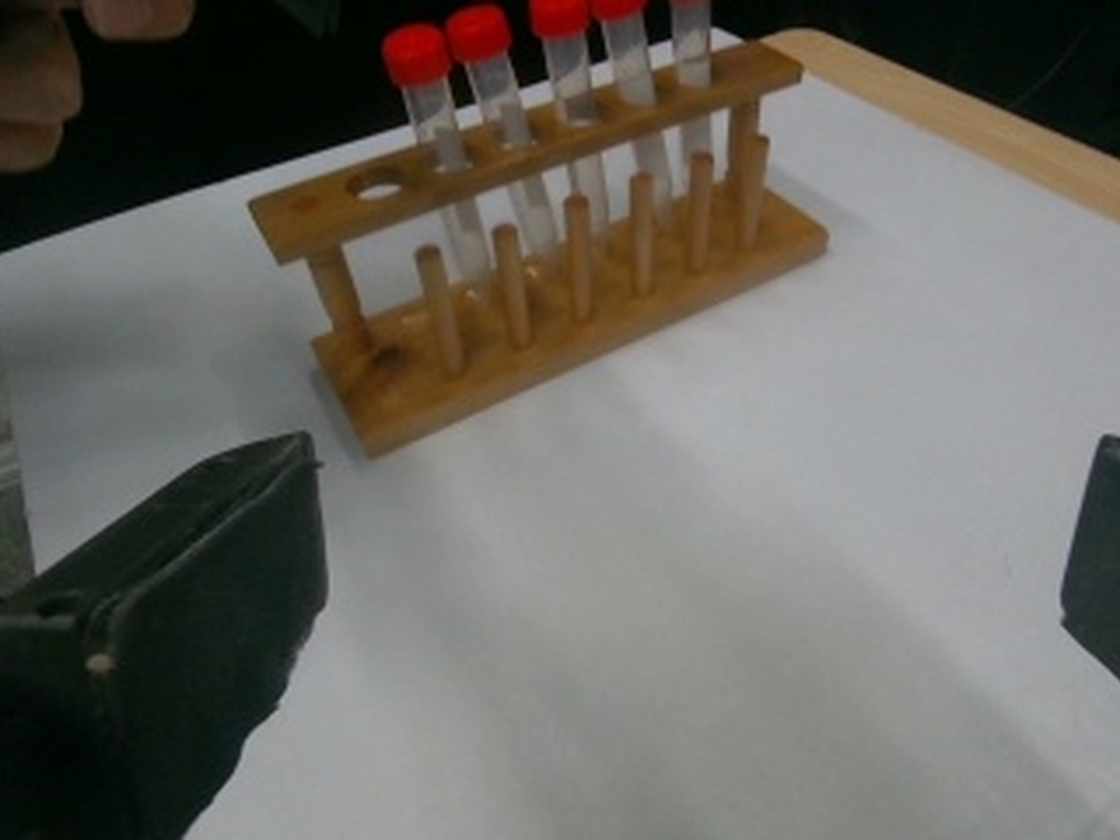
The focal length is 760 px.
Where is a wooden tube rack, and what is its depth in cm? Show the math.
Pixel: (421, 358)
Edge pixels: (329, 321), (760, 136)
Size in the image = sqrt((760 - 329)^2 + (321 - 136)^2) = 469 px
True size: about 19.7 cm
Depth = focal length * true size / size in the image = 760 * 19.7 / 469 = 31.9 cm
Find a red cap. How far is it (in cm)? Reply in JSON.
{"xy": [418, 61], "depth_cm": 25.8}
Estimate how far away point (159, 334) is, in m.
0.36
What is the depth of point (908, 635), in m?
0.24
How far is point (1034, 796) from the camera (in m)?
0.21
